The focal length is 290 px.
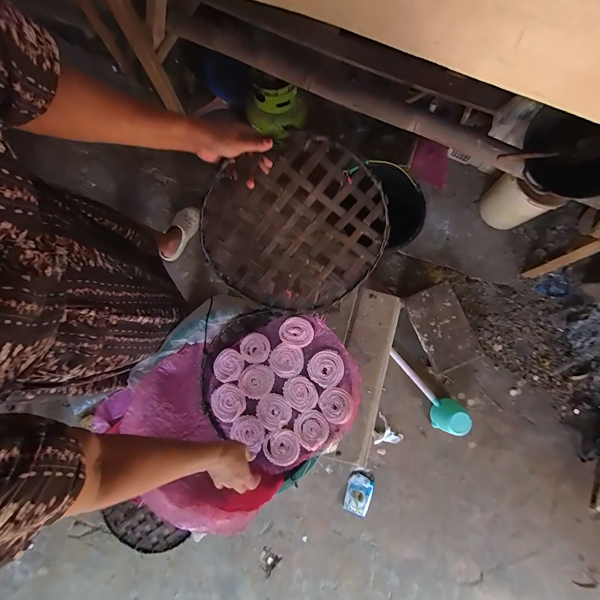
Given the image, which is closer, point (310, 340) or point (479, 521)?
point (310, 340)

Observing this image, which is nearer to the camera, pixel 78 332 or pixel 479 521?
pixel 78 332

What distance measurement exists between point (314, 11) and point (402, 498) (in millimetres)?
1534

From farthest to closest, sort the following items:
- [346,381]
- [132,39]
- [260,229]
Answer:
[132,39]
[346,381]
[260,229]

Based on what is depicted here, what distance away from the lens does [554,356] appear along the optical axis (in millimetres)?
1246

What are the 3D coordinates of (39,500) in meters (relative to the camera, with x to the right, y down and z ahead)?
(-0.209, 0.161, 0.237)

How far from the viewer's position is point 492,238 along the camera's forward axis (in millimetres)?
1331

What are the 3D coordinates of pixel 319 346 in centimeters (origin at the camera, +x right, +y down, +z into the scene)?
(4.7, 11.1, 70.3)

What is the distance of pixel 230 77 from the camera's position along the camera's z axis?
51.83 inches

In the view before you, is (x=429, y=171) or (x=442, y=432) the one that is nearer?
(x=442, y=432)

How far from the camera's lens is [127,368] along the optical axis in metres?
0.646

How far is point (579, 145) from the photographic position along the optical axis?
92.8 centimetres

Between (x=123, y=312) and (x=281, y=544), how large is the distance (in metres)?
1.106

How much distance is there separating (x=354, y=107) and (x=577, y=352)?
4.435 ft

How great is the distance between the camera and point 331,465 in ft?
3.822

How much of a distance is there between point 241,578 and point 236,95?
77.66 inches

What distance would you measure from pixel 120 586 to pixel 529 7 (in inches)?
78.58

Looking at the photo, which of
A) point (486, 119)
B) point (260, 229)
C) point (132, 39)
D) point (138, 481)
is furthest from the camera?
point (486, 119)

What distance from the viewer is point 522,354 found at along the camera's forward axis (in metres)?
1.239

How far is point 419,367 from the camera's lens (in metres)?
1.211

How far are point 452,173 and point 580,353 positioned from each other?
96.6cm

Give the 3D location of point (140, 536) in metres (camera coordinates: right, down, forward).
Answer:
(-0.601, 0.889, 1.110)

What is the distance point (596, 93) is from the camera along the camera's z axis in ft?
1.917
